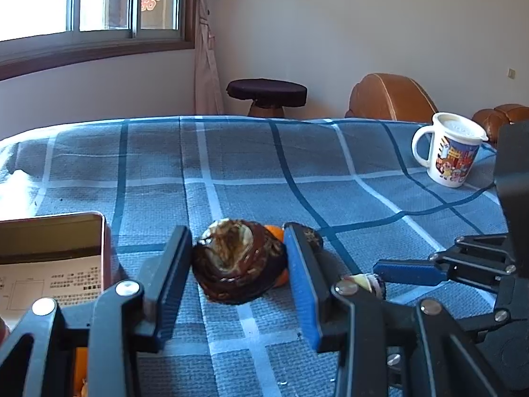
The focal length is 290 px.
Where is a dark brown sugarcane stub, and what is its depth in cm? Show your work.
Pixel: (239, 260)
Edges: (203, 233), (267, 290)
Size in pixels = √((267 − 203)² + (290 − 233)²) = 86 px
True size ≈ 3.5 cm
Distance = focal length × true size ÷ size in pixels = 290 × 3.5 ÷ 86 = 11.8 cm
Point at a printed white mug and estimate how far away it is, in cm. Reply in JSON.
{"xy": [457, 138], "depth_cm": 33.3}
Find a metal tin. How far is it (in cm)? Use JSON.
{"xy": [65, 236], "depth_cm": 20.0}
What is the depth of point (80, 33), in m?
1.189
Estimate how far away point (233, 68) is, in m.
2.511
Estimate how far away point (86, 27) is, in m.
1.273
